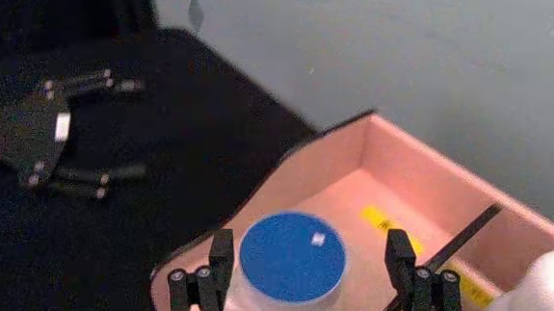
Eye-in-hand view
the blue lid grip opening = 2.0 inches
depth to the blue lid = 7.3 inches
